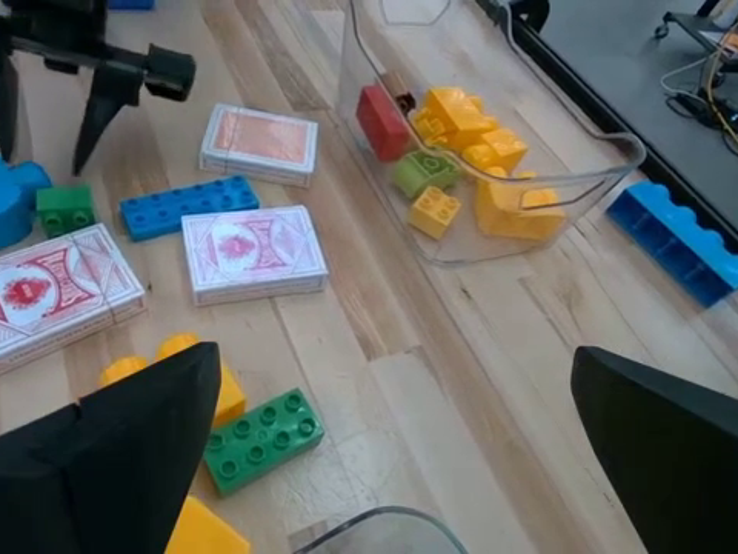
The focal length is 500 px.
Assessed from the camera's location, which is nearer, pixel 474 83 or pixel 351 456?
pixel 351 456

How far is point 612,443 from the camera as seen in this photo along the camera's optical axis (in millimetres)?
95

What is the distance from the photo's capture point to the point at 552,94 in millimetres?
617

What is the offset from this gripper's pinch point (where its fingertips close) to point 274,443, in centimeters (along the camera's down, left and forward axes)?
(7.3, 5.9, 16.4)

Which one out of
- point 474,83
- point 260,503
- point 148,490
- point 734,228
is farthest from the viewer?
point 474,83

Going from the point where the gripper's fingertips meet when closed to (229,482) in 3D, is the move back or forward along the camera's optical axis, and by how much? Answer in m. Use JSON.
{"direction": "forward", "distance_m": 0.149}

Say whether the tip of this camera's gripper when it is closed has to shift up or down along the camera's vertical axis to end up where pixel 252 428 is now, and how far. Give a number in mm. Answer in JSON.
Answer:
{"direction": "down", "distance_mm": 65}

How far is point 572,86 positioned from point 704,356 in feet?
1.185

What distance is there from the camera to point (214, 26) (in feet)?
1.739

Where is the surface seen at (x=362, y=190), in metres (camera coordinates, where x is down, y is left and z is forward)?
(-0.076, 0.006, 0.438)

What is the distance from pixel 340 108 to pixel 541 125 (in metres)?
0.241

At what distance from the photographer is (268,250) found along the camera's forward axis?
35.1cm

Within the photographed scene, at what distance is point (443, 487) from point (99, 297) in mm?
238

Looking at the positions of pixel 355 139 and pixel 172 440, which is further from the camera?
pixel 355 139

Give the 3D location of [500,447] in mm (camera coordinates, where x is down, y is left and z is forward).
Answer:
(110, -85, 328)

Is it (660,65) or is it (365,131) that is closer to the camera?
(365,131)

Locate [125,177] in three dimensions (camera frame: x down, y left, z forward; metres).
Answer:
(-0.077, 0.189, 0.381)

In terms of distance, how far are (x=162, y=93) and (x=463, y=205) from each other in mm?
248

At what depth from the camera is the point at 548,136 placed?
0.561 m

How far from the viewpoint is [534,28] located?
0.717m

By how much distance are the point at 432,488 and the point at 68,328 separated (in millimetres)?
235

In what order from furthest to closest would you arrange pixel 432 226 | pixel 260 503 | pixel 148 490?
pixel 432 226
pixel 260 503
pixel 148 490

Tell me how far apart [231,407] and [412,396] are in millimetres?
122

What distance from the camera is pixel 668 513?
8.1 cm

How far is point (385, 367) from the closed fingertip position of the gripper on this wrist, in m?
0.236

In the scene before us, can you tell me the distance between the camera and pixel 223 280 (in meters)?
0.327

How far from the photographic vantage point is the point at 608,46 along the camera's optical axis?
2.938m
